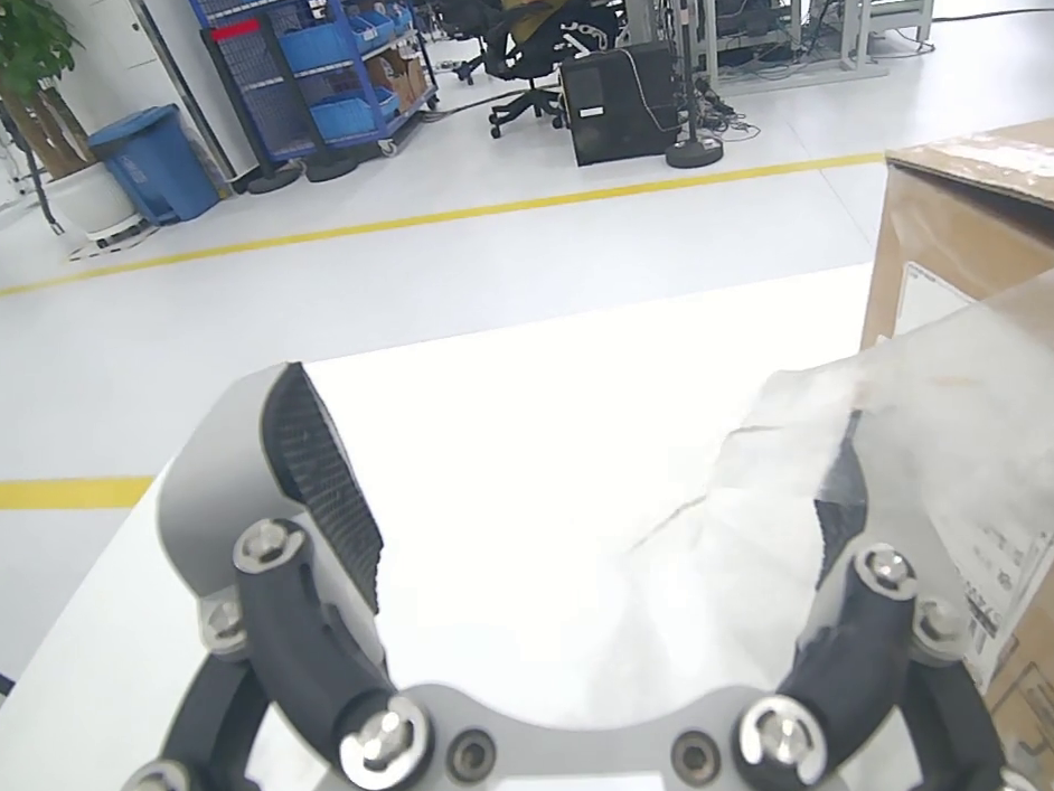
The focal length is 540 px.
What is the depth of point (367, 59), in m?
3.172
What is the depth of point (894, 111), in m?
2.438
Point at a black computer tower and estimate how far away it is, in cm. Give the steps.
Location: (619, 95)
Opposite edges: (569, 112), (675, 96)
Size in the image = sqrt((675 - 569)^2 + (112 - 96)^2) = 107 px
True size: about 48.3 cm
Depth = focal length * true size / size in the image = 540 * 48.3 / 107 = 243.8 cm
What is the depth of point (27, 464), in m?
1.474
